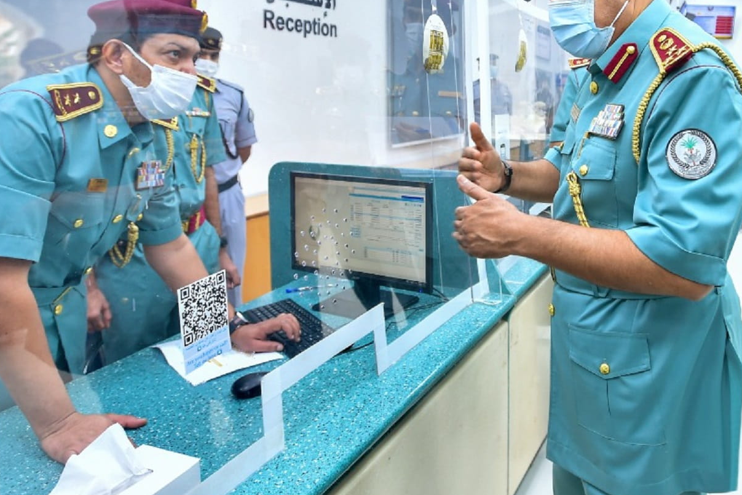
* **farther one between the white tissue at (98, 471) and the officer standing in background at (185, 176):** the officer standing in background
* **the black keyboard at (303, 322) camera distance:** 1.96 m
* **line length the officer standing in background at (185, 176) to the white tissue at (98, 471):** 0.86 m
* **the computer monitor at (364, 238) observed depth:** 2.12 m
* **the white face mask at (161, 90) depth:** 1.53 m
* **point-to-point distance the black keyboard at (303, 322)–the white face mask at (161, 90):** 0.72 m
* **Euclidean distance the computer monitor at (364, 238) to the spot at pixel (637, 59):** 0.90 m
